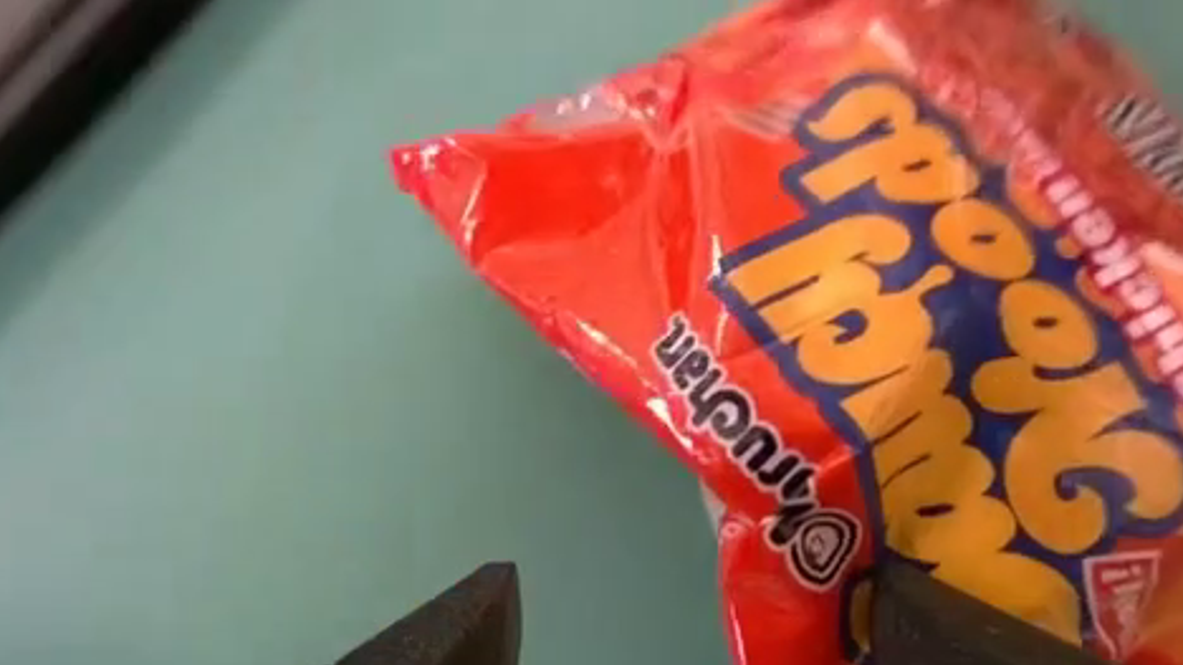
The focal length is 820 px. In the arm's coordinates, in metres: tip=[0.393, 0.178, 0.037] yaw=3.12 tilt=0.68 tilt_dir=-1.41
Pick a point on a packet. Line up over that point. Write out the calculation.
Packet: at (946, 372)
Going straight down, the gripper lands at: (713, 630)
Offset right in the picture ~ 0.033 m
Offset up in the picture ~ 0.027 m
Picture right, in the arm's axes = (cos(yaw), sin(yaw)) = (cos(3.12), sin(3.12)) = (-1.000, 0.022)
Picture up, in the arm's axes = (-sin(yaw), cos(yaw)) = (-0.022, -1.000)
Move = offset right * picture right + offset up * picture up = 0.033 * (-1.000, 0.022) + 0.027 * (-0.022, -1.000) = (-0.034, -0.026) m
New position = tip + move = (0.393, 0.178) + (-0.034, -0.026) = (0.359, 0.152) m
Length of the move = sqrt((-0.034)**2 + (-0.026)**2) = 0.043 m
Lined up before moving (within 0.02 m)? 0.043 >= 0.02, so no
